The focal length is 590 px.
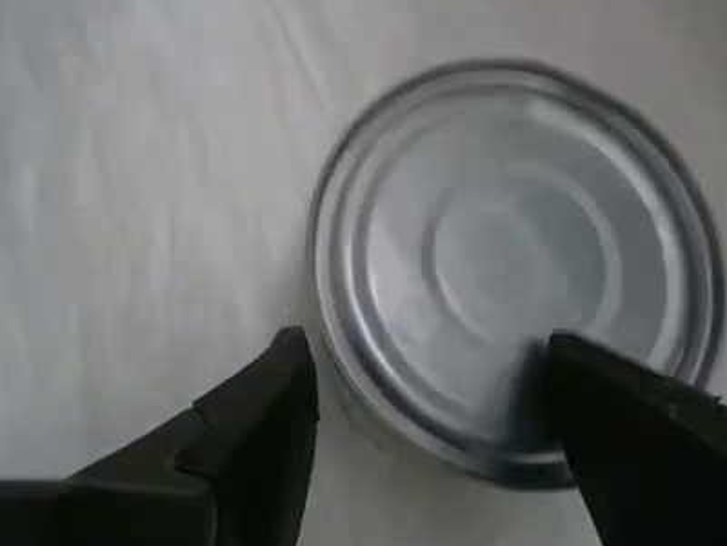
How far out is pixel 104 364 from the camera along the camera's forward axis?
0.134m

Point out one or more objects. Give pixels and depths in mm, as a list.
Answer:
- silver-topped tin [518,262]: 116 mm

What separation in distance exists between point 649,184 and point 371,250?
0.059 meters

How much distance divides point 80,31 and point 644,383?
15.4 cm

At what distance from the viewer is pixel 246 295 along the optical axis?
0.465 ft

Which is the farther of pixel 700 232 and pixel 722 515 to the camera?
pixel 700 232

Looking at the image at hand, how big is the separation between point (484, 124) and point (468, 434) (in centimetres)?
6.1

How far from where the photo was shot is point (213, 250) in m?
0.143

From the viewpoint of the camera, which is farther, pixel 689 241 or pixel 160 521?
pixel 689 241

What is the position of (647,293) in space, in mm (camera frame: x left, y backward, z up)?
(-58, -117, -4)

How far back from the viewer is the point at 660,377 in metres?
0.084

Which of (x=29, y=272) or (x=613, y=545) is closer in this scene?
(x=613, y=545)

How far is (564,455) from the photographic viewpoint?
0.106 meters

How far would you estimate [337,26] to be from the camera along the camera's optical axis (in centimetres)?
16.3

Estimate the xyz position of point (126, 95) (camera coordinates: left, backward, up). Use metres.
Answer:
(0.060, -0.150, 0.045)

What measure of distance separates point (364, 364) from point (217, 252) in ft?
0.182

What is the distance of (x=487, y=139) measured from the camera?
12.0 centimetres

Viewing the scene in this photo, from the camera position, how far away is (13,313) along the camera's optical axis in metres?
0.134
